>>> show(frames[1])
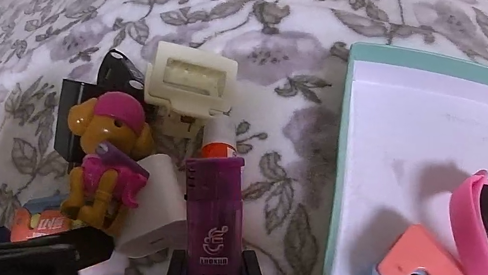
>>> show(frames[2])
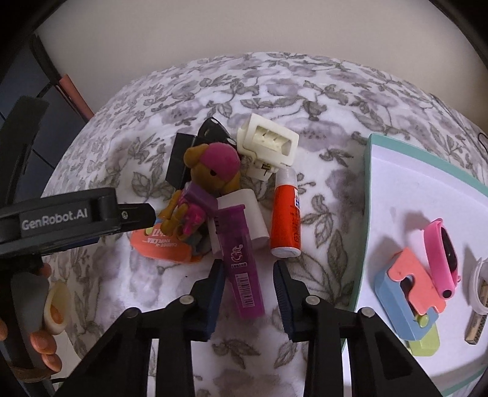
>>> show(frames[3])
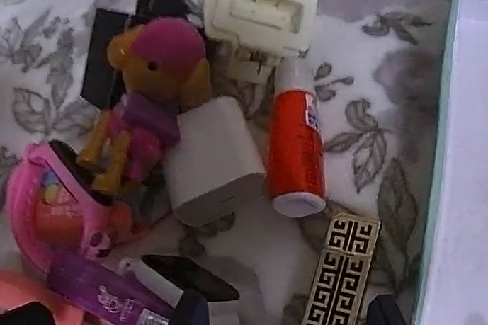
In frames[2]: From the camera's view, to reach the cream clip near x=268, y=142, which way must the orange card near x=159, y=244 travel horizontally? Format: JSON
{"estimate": "right"}
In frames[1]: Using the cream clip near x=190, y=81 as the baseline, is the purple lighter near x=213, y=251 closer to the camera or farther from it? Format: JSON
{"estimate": "closer"}
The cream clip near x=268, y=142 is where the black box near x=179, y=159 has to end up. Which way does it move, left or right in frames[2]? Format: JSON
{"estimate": "right"}
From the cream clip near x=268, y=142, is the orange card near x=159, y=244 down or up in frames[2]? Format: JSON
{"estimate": "down"}
